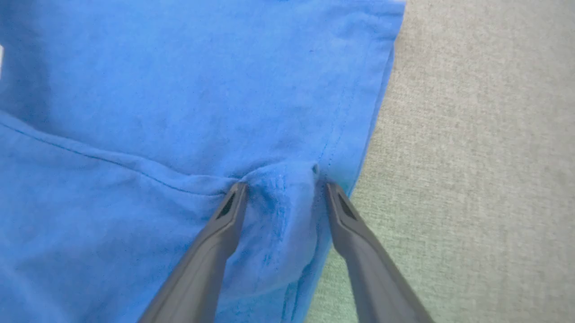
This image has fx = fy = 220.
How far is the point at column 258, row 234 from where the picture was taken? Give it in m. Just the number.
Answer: 0.101
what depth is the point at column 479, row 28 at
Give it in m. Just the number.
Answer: 0.147
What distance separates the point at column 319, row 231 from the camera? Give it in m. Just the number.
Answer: 0.106
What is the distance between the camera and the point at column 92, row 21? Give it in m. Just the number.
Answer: 0.121
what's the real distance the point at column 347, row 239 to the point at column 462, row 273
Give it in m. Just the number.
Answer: 0.077
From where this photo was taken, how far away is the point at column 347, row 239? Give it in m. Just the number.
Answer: 0.080
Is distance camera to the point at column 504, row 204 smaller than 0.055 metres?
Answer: no
